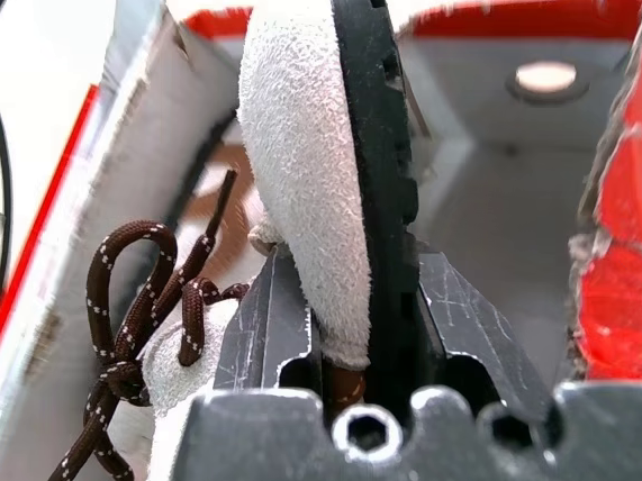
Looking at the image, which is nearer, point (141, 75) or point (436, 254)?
point (436, 254)

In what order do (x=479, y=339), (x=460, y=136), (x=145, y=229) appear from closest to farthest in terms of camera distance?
(x=479, y=339) < (x=145, y=229) < (x=460, y=136)

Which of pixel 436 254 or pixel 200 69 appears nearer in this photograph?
pixel 436 254

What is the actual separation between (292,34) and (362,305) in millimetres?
41

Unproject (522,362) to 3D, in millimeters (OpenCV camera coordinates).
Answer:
(28, 17, 63)

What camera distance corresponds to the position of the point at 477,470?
46 millimetres

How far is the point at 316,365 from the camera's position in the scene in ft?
0.20

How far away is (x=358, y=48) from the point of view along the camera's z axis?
0.212 ft

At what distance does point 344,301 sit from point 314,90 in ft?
0.10

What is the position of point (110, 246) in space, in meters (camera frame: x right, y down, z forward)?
(-0.052, 0.002, 0.108)

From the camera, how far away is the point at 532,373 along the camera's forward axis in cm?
6.1

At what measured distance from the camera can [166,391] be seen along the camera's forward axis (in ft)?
0.33

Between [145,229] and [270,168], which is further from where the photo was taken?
[145,229]

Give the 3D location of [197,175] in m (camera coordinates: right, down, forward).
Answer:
(-0.046, -0.024, 0.165)

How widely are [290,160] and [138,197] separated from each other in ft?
0.35

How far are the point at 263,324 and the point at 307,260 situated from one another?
0.01 meters

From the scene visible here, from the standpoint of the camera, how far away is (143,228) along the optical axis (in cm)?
11.0

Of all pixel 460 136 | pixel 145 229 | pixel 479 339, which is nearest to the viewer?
pixel 479 339

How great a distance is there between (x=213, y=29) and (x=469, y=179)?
0.11 m

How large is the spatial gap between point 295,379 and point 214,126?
0.434 ft

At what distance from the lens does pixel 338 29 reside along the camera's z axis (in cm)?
6.5

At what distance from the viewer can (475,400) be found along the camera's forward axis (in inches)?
2.43

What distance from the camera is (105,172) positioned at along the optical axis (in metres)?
0.14
